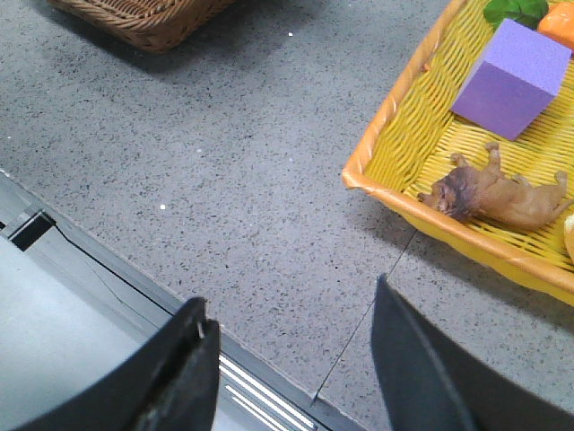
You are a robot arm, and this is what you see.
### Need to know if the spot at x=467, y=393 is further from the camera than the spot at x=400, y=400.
No

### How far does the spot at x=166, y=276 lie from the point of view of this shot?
Maybe 32.0 centimeters.

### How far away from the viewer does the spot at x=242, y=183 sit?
Close to 36.6 centimeters.

